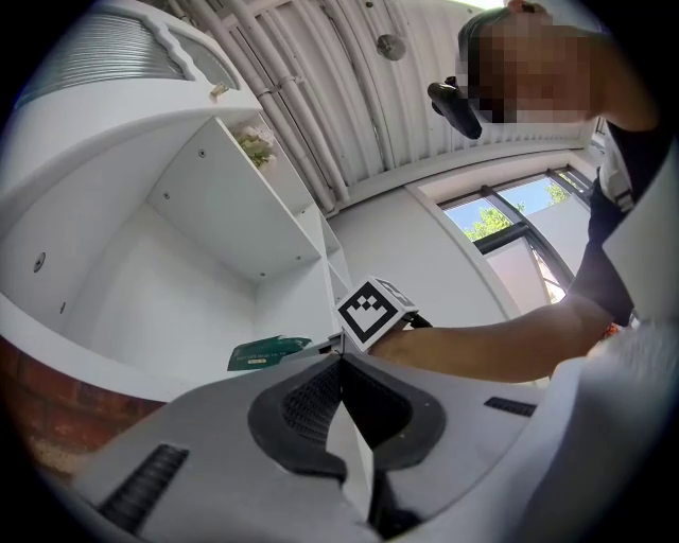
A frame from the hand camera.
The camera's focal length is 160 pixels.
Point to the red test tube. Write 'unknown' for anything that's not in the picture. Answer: unknown
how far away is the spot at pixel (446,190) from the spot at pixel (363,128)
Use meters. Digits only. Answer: 1.15
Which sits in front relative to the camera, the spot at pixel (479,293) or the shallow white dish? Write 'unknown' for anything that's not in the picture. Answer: unknown
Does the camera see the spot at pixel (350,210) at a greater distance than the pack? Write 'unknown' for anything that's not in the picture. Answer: yes
